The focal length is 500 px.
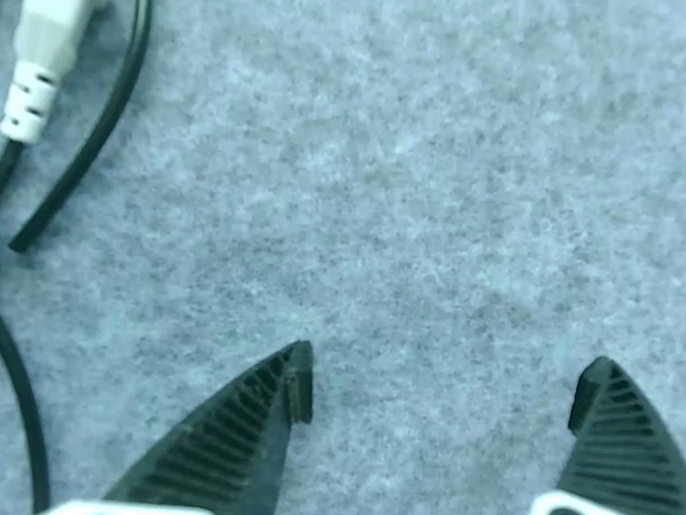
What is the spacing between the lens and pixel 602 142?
0.13 m

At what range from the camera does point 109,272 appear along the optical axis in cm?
11.7

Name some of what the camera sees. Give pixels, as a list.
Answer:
- black cord (93, 144)

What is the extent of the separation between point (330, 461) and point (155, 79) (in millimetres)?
99

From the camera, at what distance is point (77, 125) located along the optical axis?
0.382 ft

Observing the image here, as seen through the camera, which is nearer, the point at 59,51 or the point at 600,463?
the point at 600,463

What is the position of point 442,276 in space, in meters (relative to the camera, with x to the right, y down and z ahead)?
(0.025, 0.005, 0.124)

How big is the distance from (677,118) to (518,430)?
3.59 inches

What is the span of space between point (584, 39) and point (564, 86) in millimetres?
13

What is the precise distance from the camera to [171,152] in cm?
11.8

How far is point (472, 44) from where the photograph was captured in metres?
0.12

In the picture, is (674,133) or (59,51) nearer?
(59,51)

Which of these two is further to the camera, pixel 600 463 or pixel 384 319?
pixel 384 319

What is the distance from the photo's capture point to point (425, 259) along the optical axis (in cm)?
12.3

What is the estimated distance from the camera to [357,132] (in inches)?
4.81

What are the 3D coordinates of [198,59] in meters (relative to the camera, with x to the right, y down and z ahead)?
(-0.034, -0.047, 0.119)

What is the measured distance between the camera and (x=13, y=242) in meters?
0.11

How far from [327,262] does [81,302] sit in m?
0.06
